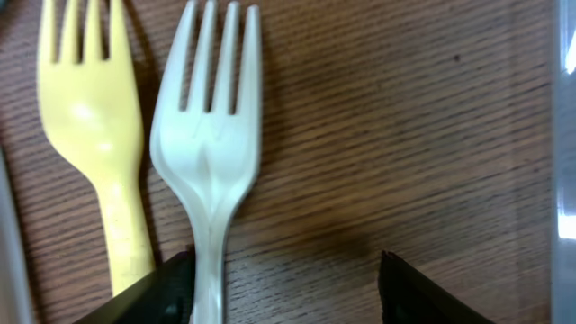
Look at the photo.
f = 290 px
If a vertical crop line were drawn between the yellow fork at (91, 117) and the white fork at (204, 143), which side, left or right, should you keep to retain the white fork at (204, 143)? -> right
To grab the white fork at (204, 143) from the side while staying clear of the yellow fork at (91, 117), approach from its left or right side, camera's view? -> right
